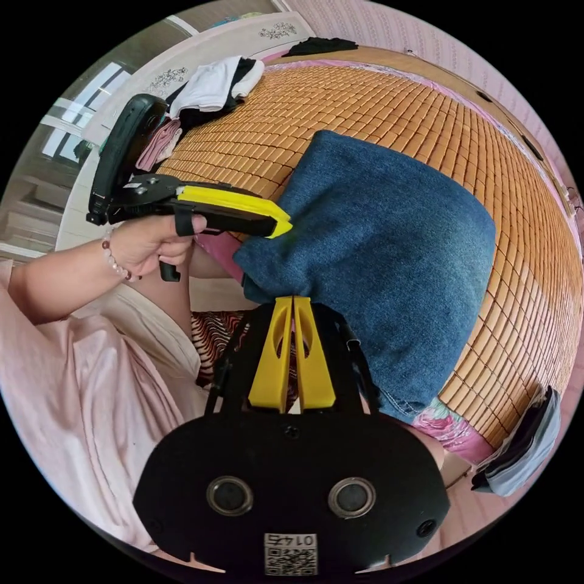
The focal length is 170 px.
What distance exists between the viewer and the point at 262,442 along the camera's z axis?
1.59 inches

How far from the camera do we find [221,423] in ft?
0.147

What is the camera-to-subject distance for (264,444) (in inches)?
1.57

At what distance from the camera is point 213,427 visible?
0.043 meters

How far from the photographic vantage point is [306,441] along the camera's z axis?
0.134ft

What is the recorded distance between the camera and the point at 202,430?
0.136ft

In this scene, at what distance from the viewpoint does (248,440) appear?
0.133 ft
